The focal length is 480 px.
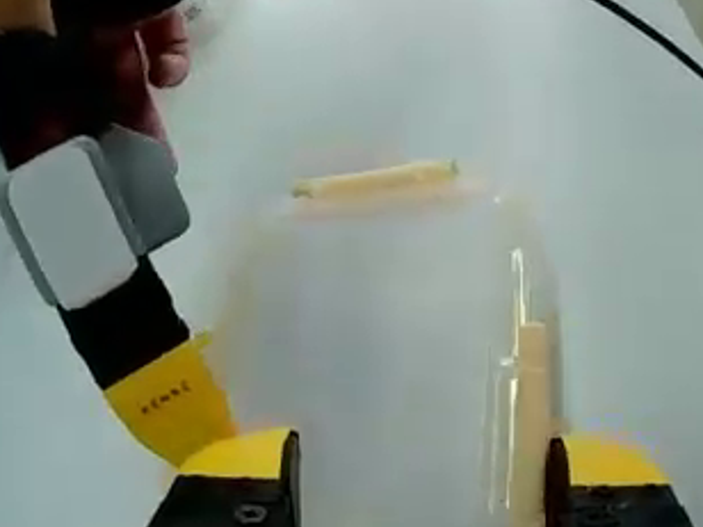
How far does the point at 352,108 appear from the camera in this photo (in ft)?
1.03

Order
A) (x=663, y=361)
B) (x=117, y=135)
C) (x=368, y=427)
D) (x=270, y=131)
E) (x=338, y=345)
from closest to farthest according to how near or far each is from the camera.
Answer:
(x=117, y=135), (x=663, y=361), (x=368, y=427), (x=338, y=345), (x=270, y=131)

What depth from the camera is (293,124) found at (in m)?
0.34

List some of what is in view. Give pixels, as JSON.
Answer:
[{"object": "clear container", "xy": [391, 404]}]

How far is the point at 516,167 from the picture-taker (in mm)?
234

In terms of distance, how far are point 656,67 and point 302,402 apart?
0.27m

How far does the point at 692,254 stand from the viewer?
6.74 inches

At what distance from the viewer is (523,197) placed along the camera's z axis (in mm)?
224

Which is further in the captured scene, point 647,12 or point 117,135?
point 647,12

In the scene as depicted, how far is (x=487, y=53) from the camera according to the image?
0.29 meters

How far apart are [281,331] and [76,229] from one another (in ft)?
0.58

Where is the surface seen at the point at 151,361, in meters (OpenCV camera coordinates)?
(-0.045, 0.022, 0.100)

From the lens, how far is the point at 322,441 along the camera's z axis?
21.2cm

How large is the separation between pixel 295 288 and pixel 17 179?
19.3 centimetres

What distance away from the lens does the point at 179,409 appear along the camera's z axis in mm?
105

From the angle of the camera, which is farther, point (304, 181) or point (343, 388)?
point (304, 181)

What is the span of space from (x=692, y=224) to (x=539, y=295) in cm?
7.9

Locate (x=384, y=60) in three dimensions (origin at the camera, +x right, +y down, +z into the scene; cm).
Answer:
(2.1, -14.7, 32.9)
